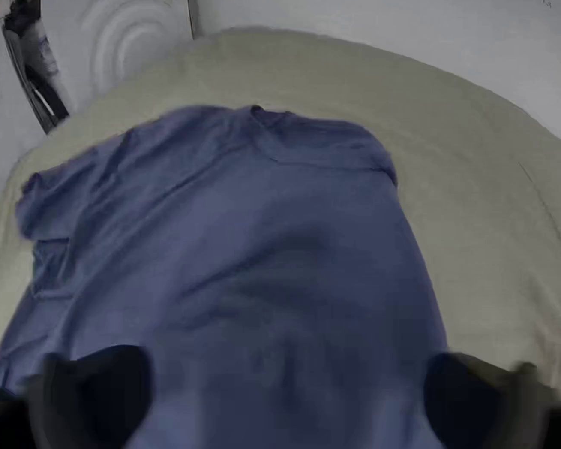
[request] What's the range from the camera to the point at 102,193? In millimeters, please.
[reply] 191 mm
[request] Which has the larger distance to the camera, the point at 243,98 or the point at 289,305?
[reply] The point at 243,98
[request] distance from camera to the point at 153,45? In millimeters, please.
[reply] 578 mm
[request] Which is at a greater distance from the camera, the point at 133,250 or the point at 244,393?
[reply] The point at 133,250
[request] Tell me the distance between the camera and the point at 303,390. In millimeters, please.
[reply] 103 mm
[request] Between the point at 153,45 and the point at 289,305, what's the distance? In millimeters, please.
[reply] 874 mm
